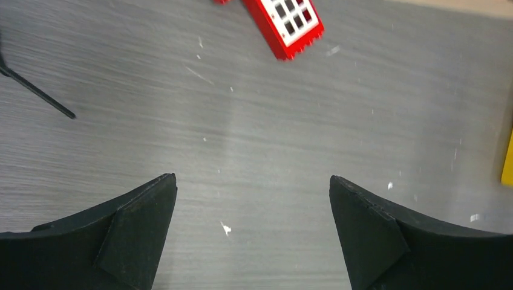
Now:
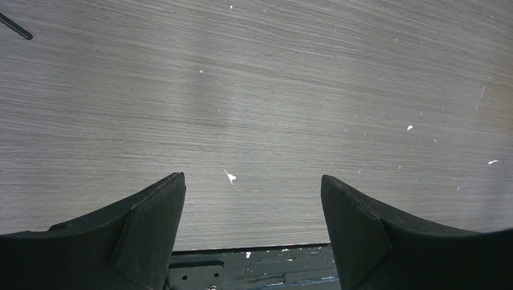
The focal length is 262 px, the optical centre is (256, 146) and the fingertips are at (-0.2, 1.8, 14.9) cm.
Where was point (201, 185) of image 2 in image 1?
[199, 236]
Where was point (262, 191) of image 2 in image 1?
[255, 243]
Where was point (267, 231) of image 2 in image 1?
[259, 280]
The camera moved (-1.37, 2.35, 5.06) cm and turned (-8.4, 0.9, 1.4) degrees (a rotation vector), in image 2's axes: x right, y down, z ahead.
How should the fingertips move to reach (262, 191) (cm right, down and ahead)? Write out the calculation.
In image 1: (255, 243)
Lens distortion: small
With the camera's turn undone = (255, 243) rotated by (8.4, -0.9, -1.4) degrees = (253, 201)
Shift in y = 201 - 191 = 10 px
Pixels from centre = 201 - 146 = 55 px
Depth = (focal length * move down - pixels from centre * move ahead) / shift = (262 * 2.35 - 55 * 5.06) / 10 = (615.7 - 278.3) / 10 = 337.4 / 10 = 33.7 cm
Right of the camera = (x - centre x) * depth / focal length = (262 - 256) * 33.7 / 262 = 0.8 cm
Down from the camera = (y - centre y) * depth / focal length = (191 - 146) * 33.7 / 262 = 5.8 cm
From the fingertips = (right, down, depth) - fingertips = (0.8, 5.8, 33.7) - (-0.2, 1.8, 14.9) = (1.0, 4.0, 18.8) cm
Would closing now pinch that exact spot? no
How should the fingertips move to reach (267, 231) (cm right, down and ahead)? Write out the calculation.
In image 1: (259, 280)
Lens distortion: small
With the camera's turn undone = (259, 280) rotated by (8.4, -0.9, -1.4) degrees = (257, 235)
Shift in x = 257 - 267 = -10 px
Pixels from centre = 257 - 256 = 1 px
Depth = (focal length * move right - pixels from centre * move ahead) / shift = (262 * (-1.37) - 1 * 5.06) / (-10) = (-358.94 - 5.06) / (-10) = -364 / (-10) = 36.4 cm
Right of the camera = (x - centre x) * depth / focal length = (267 - 256) * 36.4 / 262 = 1.5 cm
Down from the camera = (y - centre y) * depth / focal length = (231 - 146) * 36.4 / 262 = 11.8 cm
From the fingertips = (right, down, depth) - fingertips = (1.5, 11.8, 36.4) - (-0.2, 1.8, 14.9) = (1.7, 10.0, 21.5) cm
Would closing now pinch that exact spot? no
